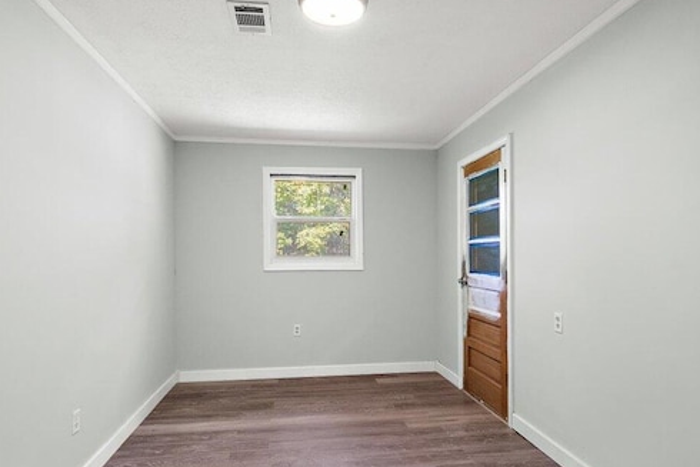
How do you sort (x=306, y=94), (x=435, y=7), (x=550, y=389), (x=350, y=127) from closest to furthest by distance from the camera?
1. (x=435, y=7)
2. (x=550, y=389)
3. (x=306, y=94)
4. (x=350, y=127)

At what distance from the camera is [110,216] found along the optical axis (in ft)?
9.30

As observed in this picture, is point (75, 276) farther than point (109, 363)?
No

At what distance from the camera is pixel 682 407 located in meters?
1.84

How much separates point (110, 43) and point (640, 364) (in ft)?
10.7

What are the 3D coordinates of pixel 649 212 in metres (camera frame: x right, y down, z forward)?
(1.37, -0.10, 2.01)

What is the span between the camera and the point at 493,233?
3.62 meters

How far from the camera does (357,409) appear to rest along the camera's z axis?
11.9 ft

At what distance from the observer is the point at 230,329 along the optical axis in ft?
14.8

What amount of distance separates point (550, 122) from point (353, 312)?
109 inches

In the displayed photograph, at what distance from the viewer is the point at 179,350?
14.6 feet

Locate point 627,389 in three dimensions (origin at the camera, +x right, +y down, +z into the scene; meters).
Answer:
(1.35, 0.76, 2.13)

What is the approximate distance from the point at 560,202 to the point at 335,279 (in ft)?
8.48

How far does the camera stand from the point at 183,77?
2.99m

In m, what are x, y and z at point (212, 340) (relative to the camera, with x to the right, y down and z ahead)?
(-1.42, 1.11, 4.49)

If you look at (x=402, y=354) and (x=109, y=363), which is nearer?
(x=109, y=363)

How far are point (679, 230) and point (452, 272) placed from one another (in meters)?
2.60

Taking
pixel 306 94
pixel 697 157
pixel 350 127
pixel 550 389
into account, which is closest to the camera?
pixel 697 157

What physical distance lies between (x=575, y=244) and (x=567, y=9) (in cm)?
125

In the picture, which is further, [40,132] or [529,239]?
[529,239]

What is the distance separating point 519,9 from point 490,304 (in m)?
2.27

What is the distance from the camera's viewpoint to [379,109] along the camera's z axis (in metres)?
3.67

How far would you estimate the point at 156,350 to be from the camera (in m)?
3.81
